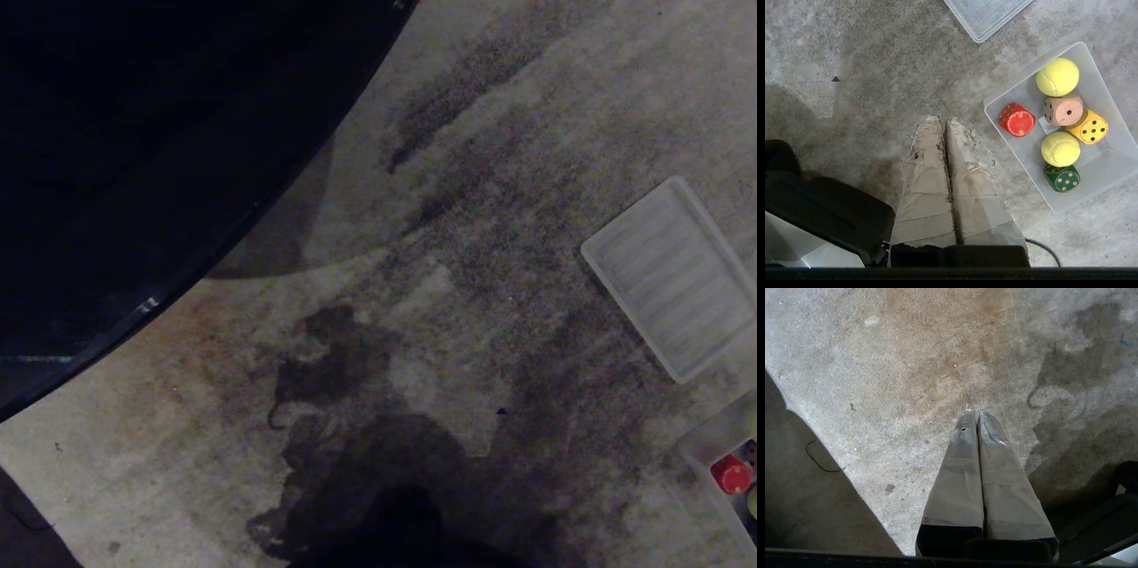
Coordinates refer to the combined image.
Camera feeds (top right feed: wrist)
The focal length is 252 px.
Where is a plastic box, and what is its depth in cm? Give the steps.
Location: (1111, 163)
Endpoints: (1028, 65), (1096, 195)
Size in pixels = √((1096 − 1028)² + (195 − 65)²) = 147 px
Real size ≈ 26.6 cm
Distance from the camera = focal length × real size ÷ size in pixels = 252 × 26.6 ÷ 147 = 45.6 cm
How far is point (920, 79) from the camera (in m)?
0.468
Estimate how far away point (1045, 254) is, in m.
0.605
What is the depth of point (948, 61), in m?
0.455
